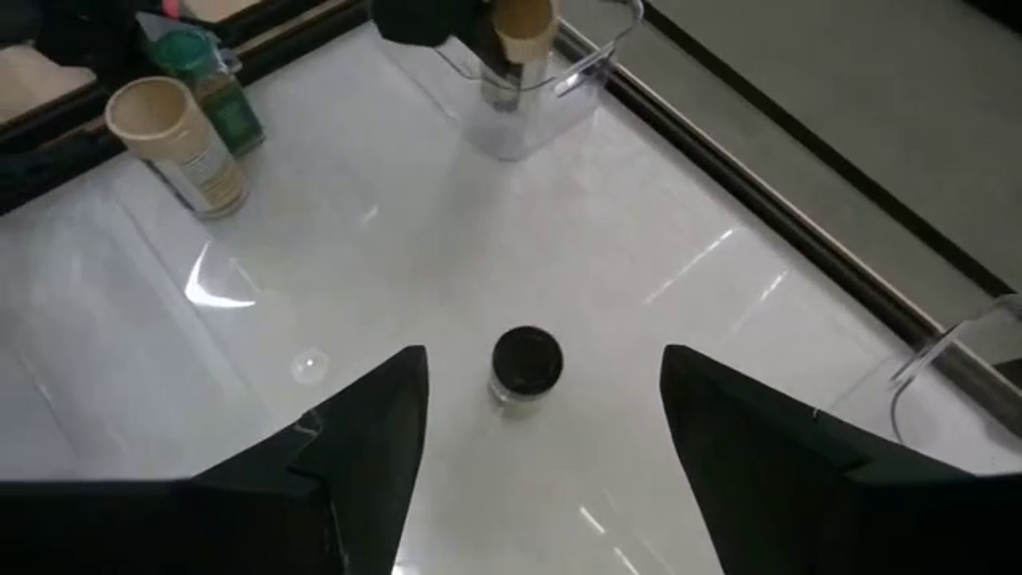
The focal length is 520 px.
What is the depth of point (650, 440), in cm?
41.2
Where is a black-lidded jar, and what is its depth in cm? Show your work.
Location: (524, 366)
Opposite edges: (523, 402), (531, 326)
Size in pixels = √((531 - 523)² + (402 - 326)²) = 76 px
True size ≈ 4.7 cm
Depth = focal length · true size / size in pixels = 520 · 4.7 / 76 = 32.2 cm
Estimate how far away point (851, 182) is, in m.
1.680
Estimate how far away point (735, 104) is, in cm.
177.1
